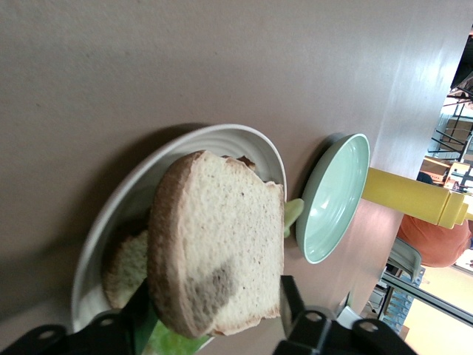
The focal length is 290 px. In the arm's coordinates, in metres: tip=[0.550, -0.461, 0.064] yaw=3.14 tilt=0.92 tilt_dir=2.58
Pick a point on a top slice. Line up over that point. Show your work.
Top slice: pixel (222, 237)
Going straight down, the gripper lands at: (220, 289)
Offset right in the image: about 0.007 m
Offset up in the image: about 0.032 m
Image right, in the arm's axes = (cos(yaw), sin(yaw)) = (cos(3.14), sin(3.14)) = (-1.000, 0.002)
Image up, in the arm's axes = (-sin(yaw), cos(yaw)) = (-0.002, -1.000)
Move = offset right * image right + offset up * image up = 0.007 * (-1.000, 0.002) + 0.032 * (-0.002, -1.000) = (-0.007, -0.032) m
Target = tip + move = (0.550, -0.461) + (-0.007, -0.032) = (0.543, -0.493) m
Length of the move = sqrt((-0.007)^2 + (-0.032)^2) = 0.033 m
Lined up before the move (within 0.02 m)? 0.033 >= 0.02, so no
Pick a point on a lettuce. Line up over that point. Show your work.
Lettuce: pixel (174, 342)
Going straight down, the gripper lands at: (220, 289)
Offset right in the image: about -0.021 m
Offset up in the image: about -0.062 m
Image right, in the arm's axes = (cos(yaw), sin(yaw)) = (cos(3.14), sin(3.14)) = (-1.000, 0.002)
Image up, in the arm's axes = (-sin(yaw), cos(yaw)) = (-0.002, -1.000)
Move = offset right * image right + offset up * image up = -0.021 * (-1.000, 0.002) + (-0.062) * (-0.002, -1.000) = (0.021, 0.062) m
Target = tip + move = (0.550, -0.461) + (0.021, 0.062) = (0.571, -0.399) m
Length of the move = sqrt(0.021^2 + 0.062^2) = 0.065 m
Lined up before the move (within 0.02 m)? 0.065 >= 0.02, so no
